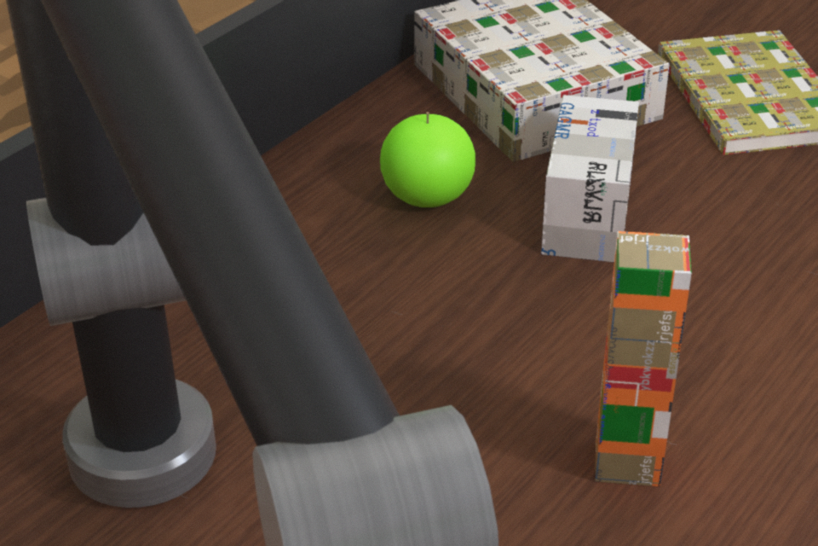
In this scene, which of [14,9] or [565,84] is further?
[565,84]

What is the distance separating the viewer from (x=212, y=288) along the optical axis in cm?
60.9

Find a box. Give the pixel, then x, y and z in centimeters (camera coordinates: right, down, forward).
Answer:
[589, 177], at (14.5, -7.7, 112.7)

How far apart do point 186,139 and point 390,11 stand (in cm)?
78.9

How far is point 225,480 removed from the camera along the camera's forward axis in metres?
0.98

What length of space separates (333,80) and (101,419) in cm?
52.2

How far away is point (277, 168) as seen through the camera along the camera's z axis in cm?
128.7

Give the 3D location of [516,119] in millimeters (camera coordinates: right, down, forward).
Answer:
(97, -139, 1263)

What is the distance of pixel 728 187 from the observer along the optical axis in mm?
1257

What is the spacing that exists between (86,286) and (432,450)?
1.160ft

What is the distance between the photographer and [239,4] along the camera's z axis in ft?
11.12

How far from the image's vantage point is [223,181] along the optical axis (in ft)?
2.05

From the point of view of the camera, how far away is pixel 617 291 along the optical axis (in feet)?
2.85

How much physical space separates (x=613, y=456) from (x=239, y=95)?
499 millimetres

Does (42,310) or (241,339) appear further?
(42,310)

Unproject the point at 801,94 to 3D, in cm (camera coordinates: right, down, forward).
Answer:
(38.0, -17.3, 135.2)

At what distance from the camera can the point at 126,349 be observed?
895 millimetres

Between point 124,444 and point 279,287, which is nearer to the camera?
point 279,287
